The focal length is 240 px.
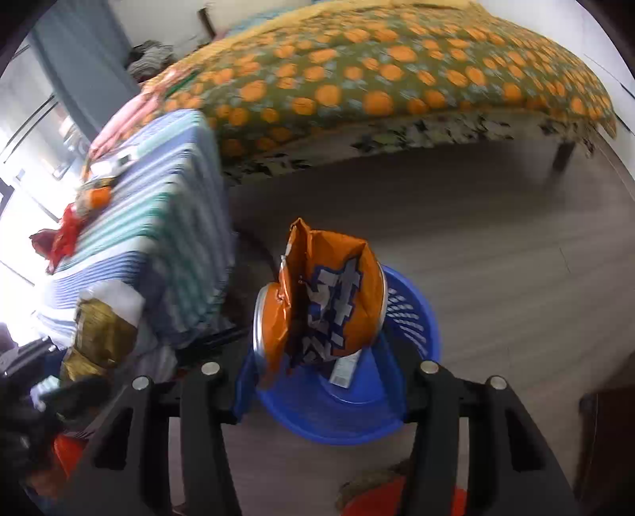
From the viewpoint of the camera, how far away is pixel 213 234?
30.9cm

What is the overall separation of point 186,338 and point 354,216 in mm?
538

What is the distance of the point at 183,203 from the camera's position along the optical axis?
0.746 feet

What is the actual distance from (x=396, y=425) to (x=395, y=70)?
547 mm

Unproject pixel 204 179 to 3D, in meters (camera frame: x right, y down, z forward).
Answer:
(-0.141, -0.104, 0.269)

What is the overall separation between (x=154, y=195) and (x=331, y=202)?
584 millimetres

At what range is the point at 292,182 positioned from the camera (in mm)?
821

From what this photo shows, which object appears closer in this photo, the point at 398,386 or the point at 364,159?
the point at 398,386

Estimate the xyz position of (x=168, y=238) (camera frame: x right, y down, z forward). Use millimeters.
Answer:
(-150, -25, 212)

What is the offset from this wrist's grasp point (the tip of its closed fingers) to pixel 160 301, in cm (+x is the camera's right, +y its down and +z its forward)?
(-18.9, 1.0, 11.8)

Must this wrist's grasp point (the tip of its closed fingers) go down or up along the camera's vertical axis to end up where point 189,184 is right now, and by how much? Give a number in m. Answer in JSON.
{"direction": "up", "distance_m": 0.122}

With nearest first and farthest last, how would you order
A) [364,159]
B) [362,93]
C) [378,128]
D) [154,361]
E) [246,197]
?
1. [154,361]
2. [362,93]
3. [378,128]
4. [364,159]
5. [246,197]

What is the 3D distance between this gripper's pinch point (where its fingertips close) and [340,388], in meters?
0.408

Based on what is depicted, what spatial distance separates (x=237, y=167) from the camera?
591 mm

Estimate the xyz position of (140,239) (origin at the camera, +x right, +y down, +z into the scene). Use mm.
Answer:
(-157, -21, 175)

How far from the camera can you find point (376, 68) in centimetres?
32.6

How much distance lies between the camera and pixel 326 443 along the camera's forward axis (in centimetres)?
23.7

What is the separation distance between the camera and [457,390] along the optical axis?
0.202ft

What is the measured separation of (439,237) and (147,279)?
632mm

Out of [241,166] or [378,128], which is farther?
[241,166]

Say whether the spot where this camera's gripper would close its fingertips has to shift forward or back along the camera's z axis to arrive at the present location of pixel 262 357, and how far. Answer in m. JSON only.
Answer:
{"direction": "back", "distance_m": 0.047}

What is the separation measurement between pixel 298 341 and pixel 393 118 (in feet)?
1.437

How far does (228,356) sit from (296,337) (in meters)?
0.029

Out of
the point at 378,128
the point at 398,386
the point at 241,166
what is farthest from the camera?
the point at 241,166

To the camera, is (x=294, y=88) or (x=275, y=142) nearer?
(x=294, y=88)

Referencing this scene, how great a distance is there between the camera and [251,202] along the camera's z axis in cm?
83.4

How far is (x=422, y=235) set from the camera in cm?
60.3
